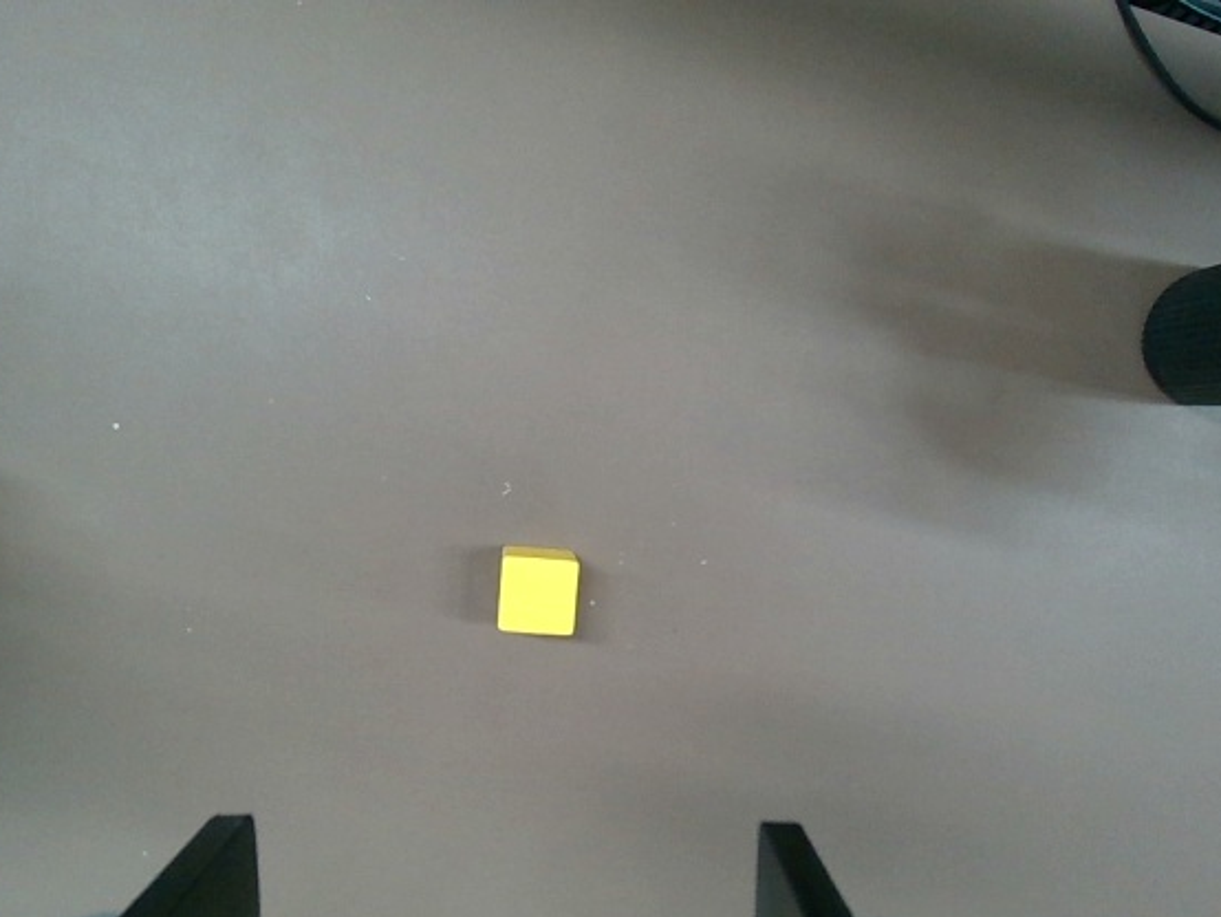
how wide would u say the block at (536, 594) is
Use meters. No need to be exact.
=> 0.05 m
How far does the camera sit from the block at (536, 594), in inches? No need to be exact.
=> 22 in
